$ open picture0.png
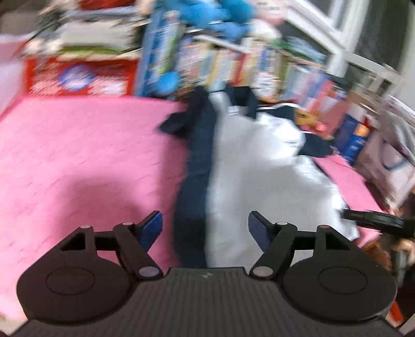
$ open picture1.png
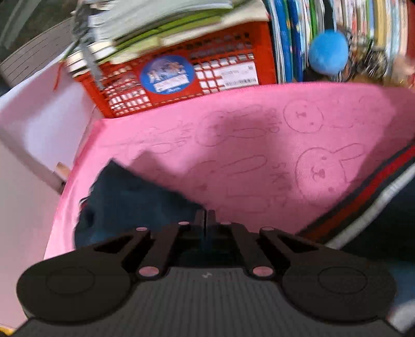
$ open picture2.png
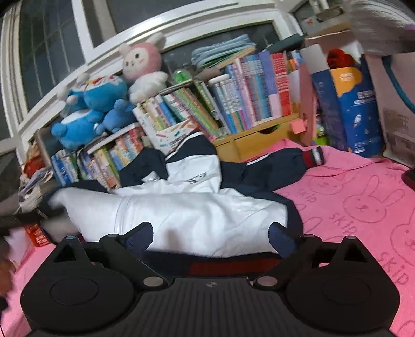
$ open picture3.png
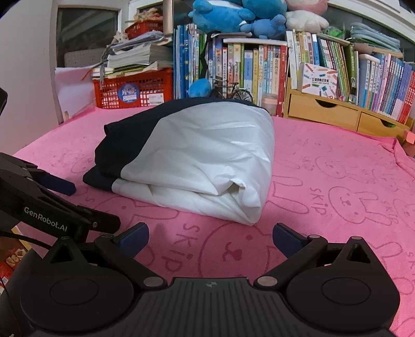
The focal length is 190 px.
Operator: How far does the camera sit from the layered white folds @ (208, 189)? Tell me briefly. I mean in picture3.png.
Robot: 17.7 cm from the camera.
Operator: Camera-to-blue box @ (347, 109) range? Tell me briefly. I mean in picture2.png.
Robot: Roughly 28.4 cm from the viewpoint.
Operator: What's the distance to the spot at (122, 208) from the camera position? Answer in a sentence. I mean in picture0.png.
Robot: That's 23.1 cm.
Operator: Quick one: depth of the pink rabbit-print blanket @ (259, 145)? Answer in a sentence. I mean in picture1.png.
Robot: The camera is 20.4 cm from the pink rabbit-print blanket @ (259, 145).
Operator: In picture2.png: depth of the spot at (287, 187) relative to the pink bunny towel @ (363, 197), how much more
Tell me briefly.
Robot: Close to 11.9 cm.
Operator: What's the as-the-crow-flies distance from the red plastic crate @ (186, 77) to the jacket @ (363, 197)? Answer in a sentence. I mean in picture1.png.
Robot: I'd say 30.5 cm.
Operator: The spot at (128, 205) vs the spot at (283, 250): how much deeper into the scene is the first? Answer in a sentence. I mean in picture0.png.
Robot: Depth difference is 16.5 cm.
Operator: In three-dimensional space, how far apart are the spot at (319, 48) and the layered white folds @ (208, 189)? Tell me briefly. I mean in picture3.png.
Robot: ~59.8 cm
